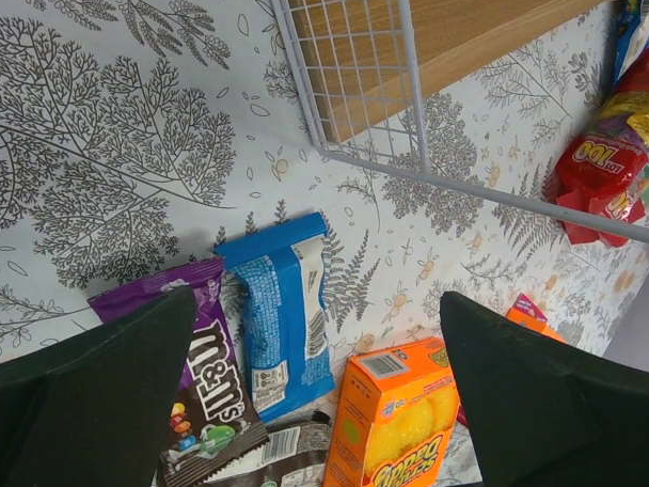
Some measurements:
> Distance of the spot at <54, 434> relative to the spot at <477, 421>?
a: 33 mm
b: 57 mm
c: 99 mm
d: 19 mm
c
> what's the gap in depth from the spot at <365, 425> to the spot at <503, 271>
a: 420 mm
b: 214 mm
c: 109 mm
c
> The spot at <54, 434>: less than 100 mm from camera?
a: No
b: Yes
b
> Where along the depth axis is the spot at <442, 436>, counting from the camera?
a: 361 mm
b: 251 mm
a
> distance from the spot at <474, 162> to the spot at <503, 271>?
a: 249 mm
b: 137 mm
b
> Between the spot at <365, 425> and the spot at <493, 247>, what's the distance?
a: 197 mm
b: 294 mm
a
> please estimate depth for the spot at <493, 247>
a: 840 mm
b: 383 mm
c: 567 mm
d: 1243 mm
b
